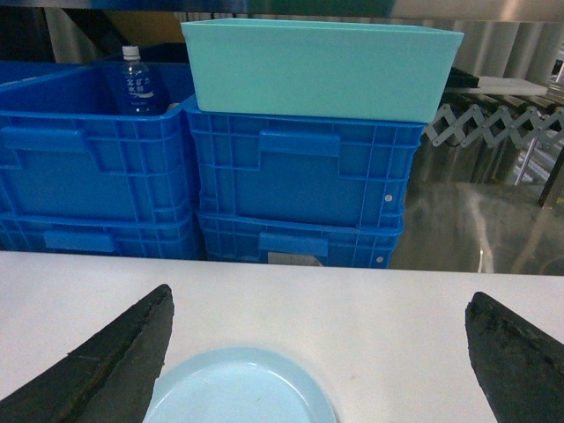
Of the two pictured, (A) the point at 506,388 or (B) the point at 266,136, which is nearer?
(A) the point at 506,388

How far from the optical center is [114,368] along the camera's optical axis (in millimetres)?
71

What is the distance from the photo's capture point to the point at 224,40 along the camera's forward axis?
1.321 ft

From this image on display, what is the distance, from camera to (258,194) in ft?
1.681

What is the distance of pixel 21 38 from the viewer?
103.0cm

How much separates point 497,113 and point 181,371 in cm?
140.5

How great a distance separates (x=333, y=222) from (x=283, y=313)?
160 mm

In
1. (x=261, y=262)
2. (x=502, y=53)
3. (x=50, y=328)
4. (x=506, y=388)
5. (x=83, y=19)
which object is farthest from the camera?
(x=502, y=53)

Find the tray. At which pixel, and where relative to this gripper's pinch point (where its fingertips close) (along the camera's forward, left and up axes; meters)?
(237, 388), offset (0.243, 0.058, -0.144)

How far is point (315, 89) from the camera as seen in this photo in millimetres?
424

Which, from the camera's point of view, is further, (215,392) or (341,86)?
(341,86)

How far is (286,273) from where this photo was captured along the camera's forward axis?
0.503m

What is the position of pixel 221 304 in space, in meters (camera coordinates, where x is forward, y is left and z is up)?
(0.447, 0.084, -0.109)

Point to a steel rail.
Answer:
(352, 8)

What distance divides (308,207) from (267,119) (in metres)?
0.141

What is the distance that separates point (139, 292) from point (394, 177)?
37.0cm

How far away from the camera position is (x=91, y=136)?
17.33 inches

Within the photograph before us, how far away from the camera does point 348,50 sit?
0.399 m

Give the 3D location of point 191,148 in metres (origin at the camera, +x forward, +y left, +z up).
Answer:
(0.510, 0.139, 0.101)
